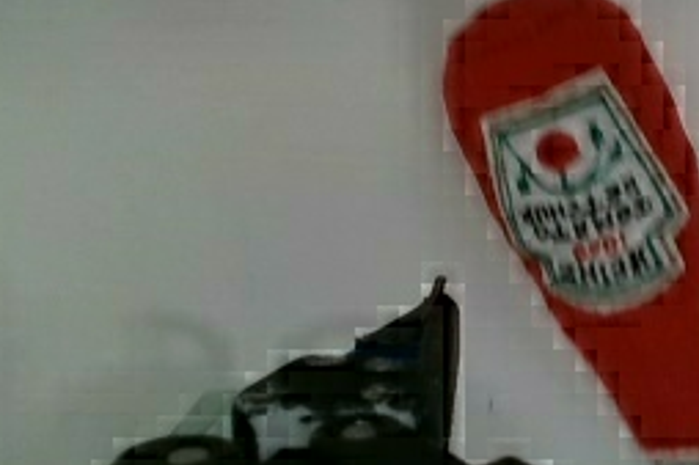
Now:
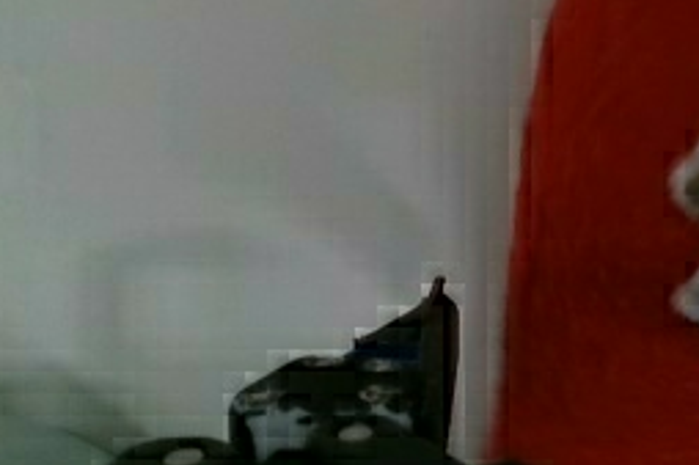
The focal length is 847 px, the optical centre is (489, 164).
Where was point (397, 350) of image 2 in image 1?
on the gripper
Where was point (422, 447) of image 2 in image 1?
on the gripper
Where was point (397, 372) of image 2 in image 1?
on the gripper
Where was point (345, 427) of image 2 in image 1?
on the gripper
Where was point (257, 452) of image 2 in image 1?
on the gripper
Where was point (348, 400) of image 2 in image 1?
on the gripper
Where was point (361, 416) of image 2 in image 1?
on the gripper
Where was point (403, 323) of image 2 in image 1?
on the gripper
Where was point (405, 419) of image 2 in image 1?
on the gripper
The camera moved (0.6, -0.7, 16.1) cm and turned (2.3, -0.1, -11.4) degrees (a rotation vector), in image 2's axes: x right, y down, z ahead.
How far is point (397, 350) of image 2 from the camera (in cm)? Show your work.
Same point in image 1: it moves with the camera, so can't triangulate
Depth ≈ 13.0 cm
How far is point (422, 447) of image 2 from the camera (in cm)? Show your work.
Same point in image 1: it moves with the camera, so can't triangulate
Depth ≈ 10.0 cm
